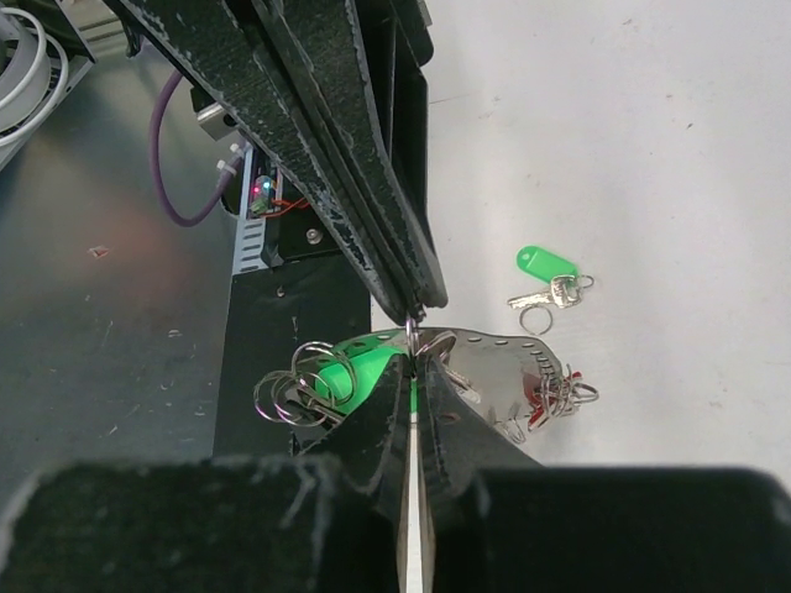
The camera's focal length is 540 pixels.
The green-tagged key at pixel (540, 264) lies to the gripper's right.
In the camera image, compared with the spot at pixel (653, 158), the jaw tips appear lower.
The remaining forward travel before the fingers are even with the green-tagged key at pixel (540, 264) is 196 mm.
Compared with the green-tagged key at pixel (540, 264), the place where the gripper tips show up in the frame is lower.
